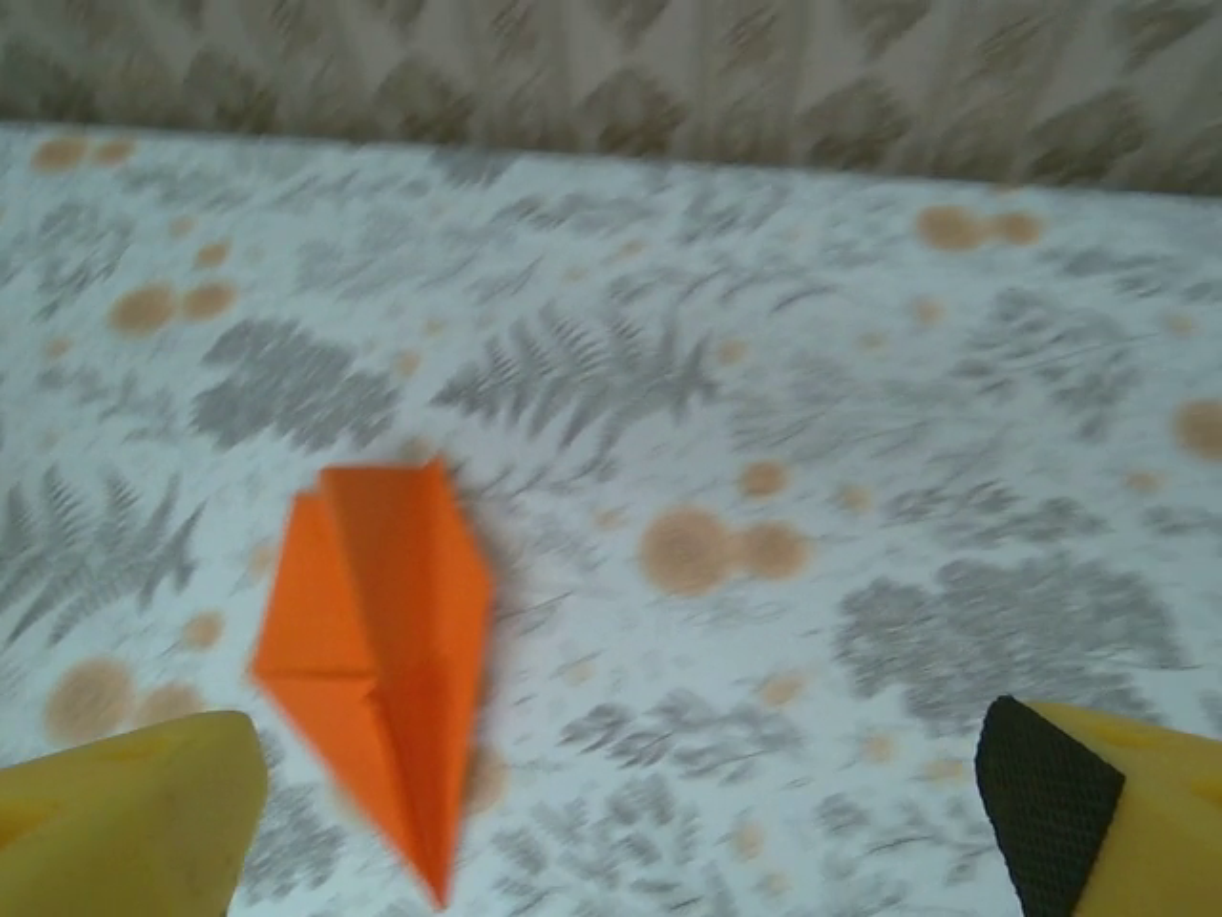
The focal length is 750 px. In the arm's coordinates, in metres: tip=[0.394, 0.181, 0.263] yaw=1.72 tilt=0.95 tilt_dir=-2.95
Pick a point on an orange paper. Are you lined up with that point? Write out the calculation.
Orange paper: pixel (371, 644)
Spot straight below the gripper: (657, 835)
Offset right in the image ~ -0.116 m
Offset up in the image ~ 0.071 m
Image right, in the arm's axes = (cos(yaw), sin(yaw)) = (cos(1.72), sin(1.72)) = (-0.149, 0.989)
Image up, in the arm's axes = (-sin(yaw), cos(yaw)) = (-0.989, -0.149)
Move = offset right * image right + offset up * image up = -0.116 * (-0.149, 0.989) + 0.071 * (-0.989, -0.149) = (-0.053, -0.125) m
Goal = tip + move = (0.394, 0.181) + (-0.053, -0.125) = (0.341, 0.056) m
Distance to move = sqrt((-0.053)**2 + (-0.125)**2) = 0.136 m
Lined up (within 0.02 m)? 0.136 >= 0.02, so no
